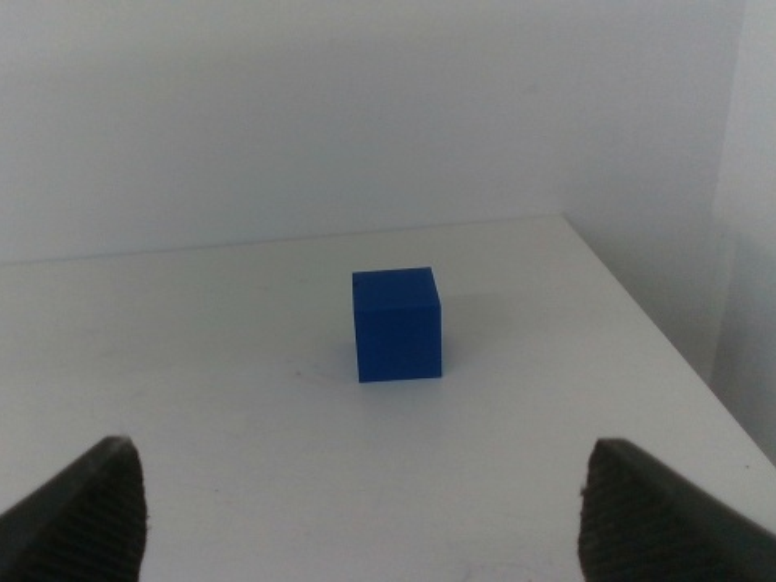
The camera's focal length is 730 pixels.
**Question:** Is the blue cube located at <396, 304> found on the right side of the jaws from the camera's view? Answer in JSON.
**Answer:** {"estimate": true}

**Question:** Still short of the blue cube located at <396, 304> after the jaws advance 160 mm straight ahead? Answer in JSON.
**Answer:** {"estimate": true}

